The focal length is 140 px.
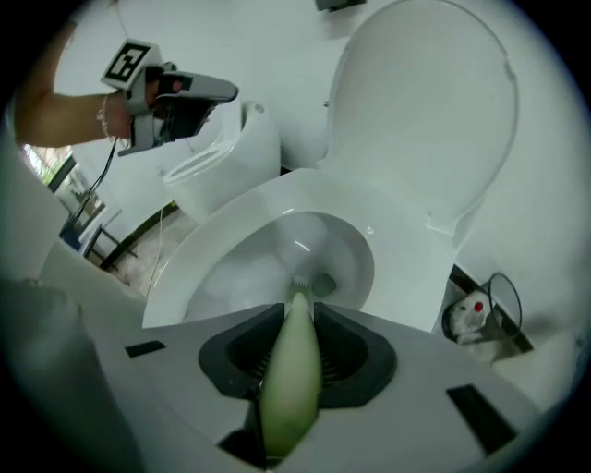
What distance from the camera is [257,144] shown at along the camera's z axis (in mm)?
569

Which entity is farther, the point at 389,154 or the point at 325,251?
the point at 325,251

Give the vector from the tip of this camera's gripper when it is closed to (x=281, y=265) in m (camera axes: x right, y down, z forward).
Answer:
(-0.032, 0.022, 0.244)

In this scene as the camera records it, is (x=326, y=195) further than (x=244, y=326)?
Yes

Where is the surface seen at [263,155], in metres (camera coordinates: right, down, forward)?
(-0.160, -0.394, 0.620)

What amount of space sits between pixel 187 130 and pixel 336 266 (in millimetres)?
451

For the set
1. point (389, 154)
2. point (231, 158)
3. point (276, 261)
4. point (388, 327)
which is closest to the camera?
point (388, 327)

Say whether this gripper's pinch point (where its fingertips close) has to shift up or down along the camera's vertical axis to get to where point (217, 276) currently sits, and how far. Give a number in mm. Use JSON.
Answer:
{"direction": "down", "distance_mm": 30}

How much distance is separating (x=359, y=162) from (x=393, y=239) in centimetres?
18.6

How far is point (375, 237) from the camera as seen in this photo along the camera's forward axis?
20.8 cm

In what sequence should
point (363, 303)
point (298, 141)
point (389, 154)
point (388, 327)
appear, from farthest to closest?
point (298, 141)
point (389, 154)
point (363, 303)
point (388, 327)

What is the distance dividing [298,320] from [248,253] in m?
0.212

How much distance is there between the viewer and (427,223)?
0.588ft

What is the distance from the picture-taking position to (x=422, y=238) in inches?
6.59

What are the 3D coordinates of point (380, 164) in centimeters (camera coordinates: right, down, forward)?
(17.0, -14.4, 24.0)

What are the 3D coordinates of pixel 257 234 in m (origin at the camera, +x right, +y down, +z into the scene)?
(-0.074, -0.004, 0.256)

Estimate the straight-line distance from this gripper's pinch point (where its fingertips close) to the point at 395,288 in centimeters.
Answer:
14.1

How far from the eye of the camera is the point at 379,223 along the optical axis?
21.5cm

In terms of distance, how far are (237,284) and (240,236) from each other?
132 millimetres

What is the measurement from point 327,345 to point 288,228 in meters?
0.243

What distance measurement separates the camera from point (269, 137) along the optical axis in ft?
1.941

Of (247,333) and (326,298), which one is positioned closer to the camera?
(247,333)

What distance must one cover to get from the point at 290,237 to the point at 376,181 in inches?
8.95

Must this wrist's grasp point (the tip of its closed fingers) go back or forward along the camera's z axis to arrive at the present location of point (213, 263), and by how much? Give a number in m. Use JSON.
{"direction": "forward", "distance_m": 0.100}

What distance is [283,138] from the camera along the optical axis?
2.837 ft

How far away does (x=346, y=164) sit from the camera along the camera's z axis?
0.296 metres

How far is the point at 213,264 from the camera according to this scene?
206 mm
